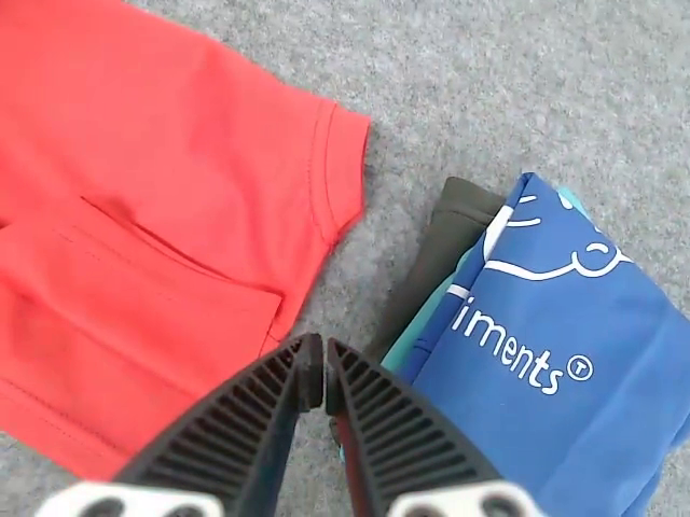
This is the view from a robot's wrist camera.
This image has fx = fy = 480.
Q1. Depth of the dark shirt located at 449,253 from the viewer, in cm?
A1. The camera is 26.1 centimetres from the dark shirt located at 449,253.

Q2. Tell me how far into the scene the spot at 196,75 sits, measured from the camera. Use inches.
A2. Estimated at 8.5 inches.

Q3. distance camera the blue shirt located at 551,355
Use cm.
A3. Close to 22.4 centimetres.

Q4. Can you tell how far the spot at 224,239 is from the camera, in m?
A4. Looks like 0.219 metres.

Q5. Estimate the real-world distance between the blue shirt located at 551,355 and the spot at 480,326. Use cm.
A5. My estimate is 3.8 centimetres.

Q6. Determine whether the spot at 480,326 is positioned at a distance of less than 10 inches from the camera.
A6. Yes.

